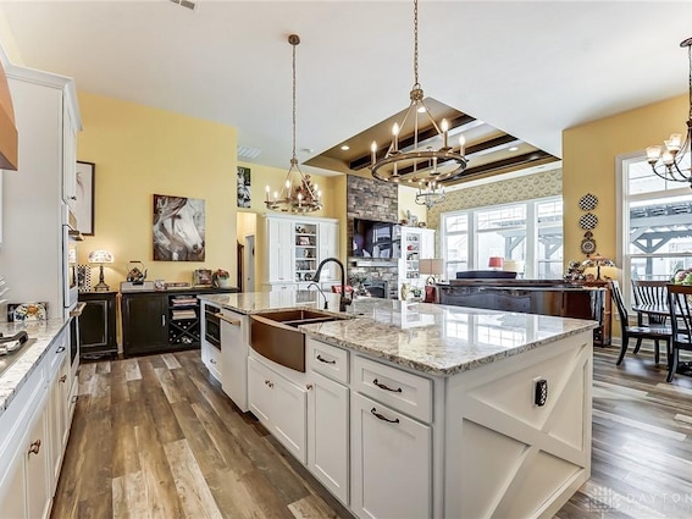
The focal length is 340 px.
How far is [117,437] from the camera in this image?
229cm

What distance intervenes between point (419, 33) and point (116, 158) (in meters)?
4.10

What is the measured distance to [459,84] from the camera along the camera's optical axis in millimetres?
4350

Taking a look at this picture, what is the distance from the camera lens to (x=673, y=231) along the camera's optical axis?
5.23 m

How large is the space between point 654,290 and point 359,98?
442cm

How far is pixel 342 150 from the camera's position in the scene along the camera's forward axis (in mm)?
7282

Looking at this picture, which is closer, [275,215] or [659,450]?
[659,450]

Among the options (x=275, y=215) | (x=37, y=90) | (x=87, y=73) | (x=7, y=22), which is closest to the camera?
(x=37, y=90)

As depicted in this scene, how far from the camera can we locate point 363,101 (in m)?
4.76

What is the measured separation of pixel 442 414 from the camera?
1.18 m

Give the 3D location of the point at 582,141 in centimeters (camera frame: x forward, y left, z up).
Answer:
(568, -377, 189)

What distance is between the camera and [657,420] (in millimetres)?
2683

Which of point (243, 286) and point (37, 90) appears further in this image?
point (243, 286)

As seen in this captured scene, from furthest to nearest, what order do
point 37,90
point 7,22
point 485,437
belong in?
point 7,22
point 37,90
point 485,437

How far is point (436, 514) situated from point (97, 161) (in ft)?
17.4

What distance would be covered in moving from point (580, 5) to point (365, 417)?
12.6 ft

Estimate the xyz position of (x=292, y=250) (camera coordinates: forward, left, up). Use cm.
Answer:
(747, 120, 19)

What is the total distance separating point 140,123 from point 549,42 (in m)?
5.10

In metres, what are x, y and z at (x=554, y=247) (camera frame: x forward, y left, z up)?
(8.59, -5.05, 0.30)

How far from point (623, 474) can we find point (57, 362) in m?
3.19

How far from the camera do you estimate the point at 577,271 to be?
18.0 ft

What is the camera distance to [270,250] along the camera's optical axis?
7146 millimetres

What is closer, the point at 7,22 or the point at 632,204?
the point at 7,22
